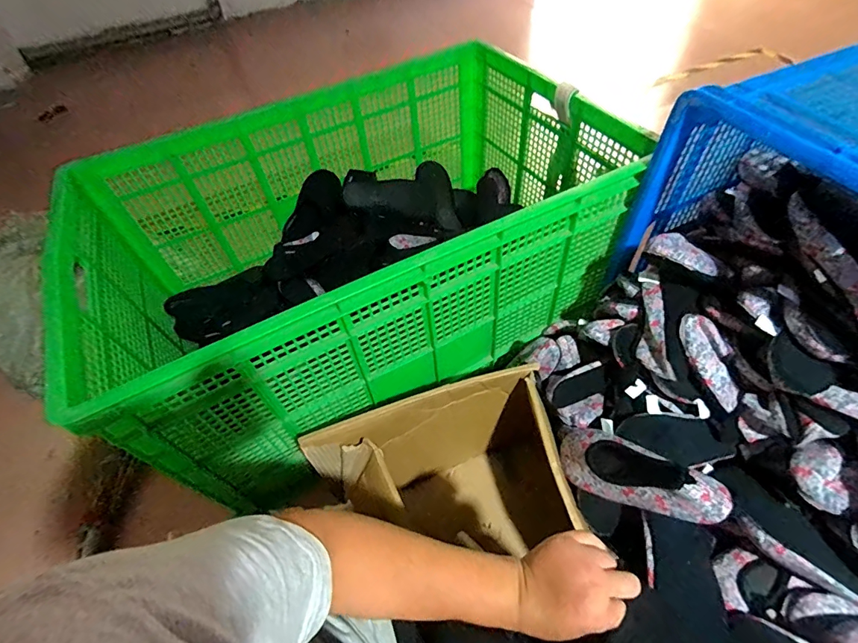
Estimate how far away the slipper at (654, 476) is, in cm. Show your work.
Edges: (559, 444), (732, 511)
Actual size parallel to the image plane ~ 27.4 cm
Size in pixels = sqrt((732 - 559)**2 + (511 - 444)**2) = 186 px
Focal length ~ 430 px
Distance from the camera = focal length * actual size / size in pixels = 430 * 27.4 / 186 = 63.3 cm
